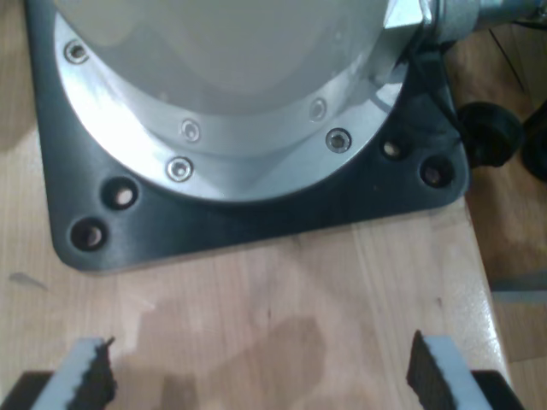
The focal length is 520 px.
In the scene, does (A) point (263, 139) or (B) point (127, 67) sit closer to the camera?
(B) point (127, 67)

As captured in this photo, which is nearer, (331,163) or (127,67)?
(127,67)

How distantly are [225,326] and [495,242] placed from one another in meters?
0.869

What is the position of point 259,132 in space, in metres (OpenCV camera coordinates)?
(-0.005, -0.023, 0.158)

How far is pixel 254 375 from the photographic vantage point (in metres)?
0.179

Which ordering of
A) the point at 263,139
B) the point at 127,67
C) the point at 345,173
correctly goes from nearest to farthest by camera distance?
the point at 127,67
the point at 263,139
the point at 345,173

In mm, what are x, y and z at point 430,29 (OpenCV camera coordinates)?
(47, -54, 159)

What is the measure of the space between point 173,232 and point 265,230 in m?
0.032

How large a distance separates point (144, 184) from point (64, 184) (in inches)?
1.07

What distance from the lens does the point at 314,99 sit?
0.151m

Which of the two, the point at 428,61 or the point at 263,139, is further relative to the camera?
the point at 428,61

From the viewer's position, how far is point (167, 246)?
0.181 m

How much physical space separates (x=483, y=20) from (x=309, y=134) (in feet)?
0.212

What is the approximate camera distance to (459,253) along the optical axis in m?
0.189

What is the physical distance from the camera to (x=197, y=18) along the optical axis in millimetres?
102

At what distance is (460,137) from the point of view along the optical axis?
0.631 ft

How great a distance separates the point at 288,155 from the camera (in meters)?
0.175

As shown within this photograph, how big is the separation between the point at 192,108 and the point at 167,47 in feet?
0.098

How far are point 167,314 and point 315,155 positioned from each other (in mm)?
75

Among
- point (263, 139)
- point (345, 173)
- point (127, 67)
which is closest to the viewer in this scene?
point (127, 67)

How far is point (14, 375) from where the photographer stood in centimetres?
17.6

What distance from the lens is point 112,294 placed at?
182 mm

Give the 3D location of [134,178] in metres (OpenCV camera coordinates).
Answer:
(-0.049, -0.011, 0.184)
